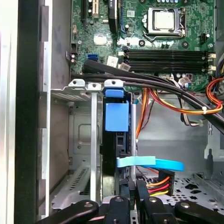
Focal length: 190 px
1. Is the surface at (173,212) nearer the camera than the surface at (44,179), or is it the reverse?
the surface at (173,212)
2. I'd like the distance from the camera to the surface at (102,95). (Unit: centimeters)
19 centimetres
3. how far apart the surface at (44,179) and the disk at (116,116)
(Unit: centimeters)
8 centimetres
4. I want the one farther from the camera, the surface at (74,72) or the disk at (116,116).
the surface at (74,72)
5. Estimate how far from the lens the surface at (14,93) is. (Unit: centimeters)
34 centimetres
